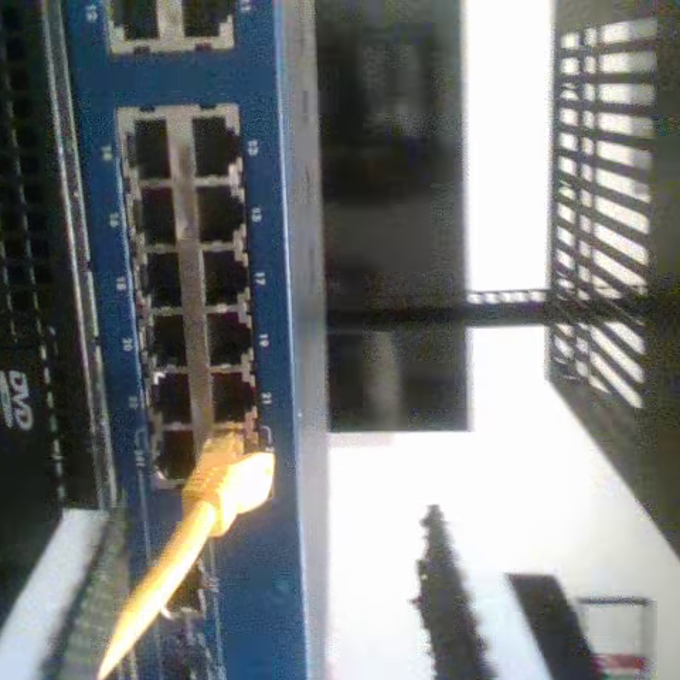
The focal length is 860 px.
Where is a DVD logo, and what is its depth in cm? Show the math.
Position in the image: (12, 381)
Edge pixels: (11, 370), (19, 429)
Size in the image = √((19 - 11)² + (429 - 370)²) = 60 px
Actual size ≈ 1.3 cm
Distance = focal length · actual size / size in the image = 860 · 1.3 / 60 = 18.6 cm
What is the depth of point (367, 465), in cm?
301.3
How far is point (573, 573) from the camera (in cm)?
291.5
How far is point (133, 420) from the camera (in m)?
0.20
